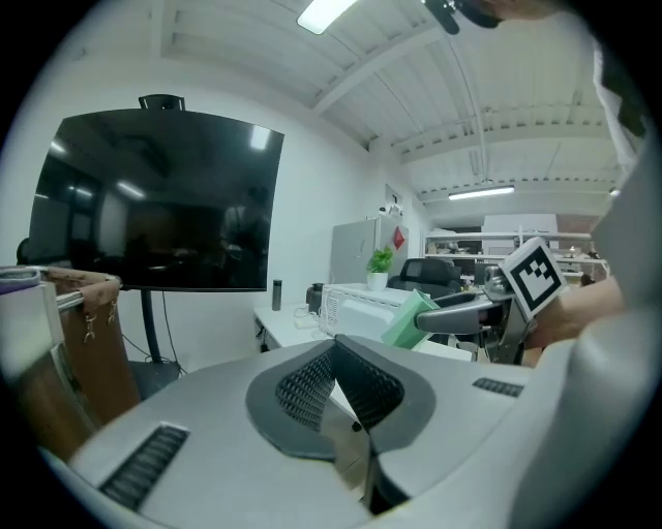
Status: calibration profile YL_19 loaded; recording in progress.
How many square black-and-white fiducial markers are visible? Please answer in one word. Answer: One
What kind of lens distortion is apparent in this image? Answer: Wide-angle fisheye distortion
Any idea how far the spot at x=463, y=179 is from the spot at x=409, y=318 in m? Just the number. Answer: 3.60
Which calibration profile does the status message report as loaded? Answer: YL_19
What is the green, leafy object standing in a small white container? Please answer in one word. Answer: Plant
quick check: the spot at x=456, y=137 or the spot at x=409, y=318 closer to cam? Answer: spot at x=409, y=318
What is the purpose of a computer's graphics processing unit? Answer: It performs many calculations in parallel, chiefly to render images and video.
